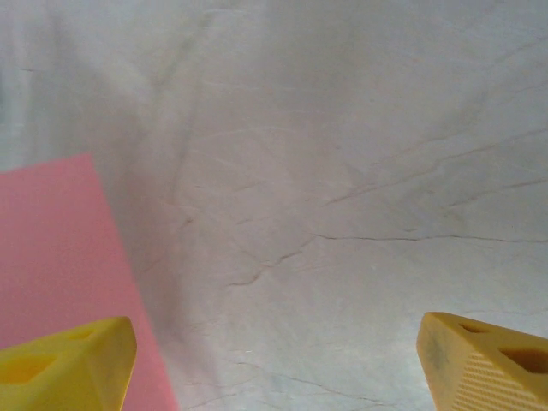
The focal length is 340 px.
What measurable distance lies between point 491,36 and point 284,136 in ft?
0.28

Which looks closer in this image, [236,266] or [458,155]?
[458,155]

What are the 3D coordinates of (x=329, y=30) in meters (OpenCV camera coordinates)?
(0.024, -0.073, 0.138)

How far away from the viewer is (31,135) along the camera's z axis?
0.28m

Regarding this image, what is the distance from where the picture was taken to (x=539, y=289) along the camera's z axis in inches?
4.60

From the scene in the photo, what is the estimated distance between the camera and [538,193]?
0.11 m

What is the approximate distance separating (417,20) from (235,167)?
102mm

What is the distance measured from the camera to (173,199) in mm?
206

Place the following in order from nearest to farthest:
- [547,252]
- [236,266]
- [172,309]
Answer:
[547,252]
[236,266]
[172,309]

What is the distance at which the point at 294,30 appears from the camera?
0.14 meters

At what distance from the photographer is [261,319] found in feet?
0.61

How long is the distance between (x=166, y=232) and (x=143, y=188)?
3.3 centimetres

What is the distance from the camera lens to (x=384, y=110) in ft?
0.43

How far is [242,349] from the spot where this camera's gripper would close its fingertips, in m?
0.12

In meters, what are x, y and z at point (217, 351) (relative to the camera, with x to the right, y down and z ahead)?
(-0.034, 0.092, 0.212)

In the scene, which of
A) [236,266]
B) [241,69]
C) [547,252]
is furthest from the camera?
[236,266]

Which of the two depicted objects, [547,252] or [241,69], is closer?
[547,252]

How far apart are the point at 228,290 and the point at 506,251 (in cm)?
13.8

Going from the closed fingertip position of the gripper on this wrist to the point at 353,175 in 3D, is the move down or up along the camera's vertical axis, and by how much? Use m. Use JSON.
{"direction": "up", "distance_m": 0.049}

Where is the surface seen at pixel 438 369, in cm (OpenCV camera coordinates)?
(4.2, 4.1, 8.3)

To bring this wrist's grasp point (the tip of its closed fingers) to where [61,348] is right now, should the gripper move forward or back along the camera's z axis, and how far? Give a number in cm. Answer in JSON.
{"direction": "back", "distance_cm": 2.0}

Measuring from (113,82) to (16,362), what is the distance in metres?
0.19

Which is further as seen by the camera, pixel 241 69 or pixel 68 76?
pixel 68 76

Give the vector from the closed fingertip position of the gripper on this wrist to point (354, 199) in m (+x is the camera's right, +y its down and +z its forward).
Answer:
(0.035, -0.038, 0.054)

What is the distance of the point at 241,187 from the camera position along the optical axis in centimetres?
17.7

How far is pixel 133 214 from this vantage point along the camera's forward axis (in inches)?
9.07

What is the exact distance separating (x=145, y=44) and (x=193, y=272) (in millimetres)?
138
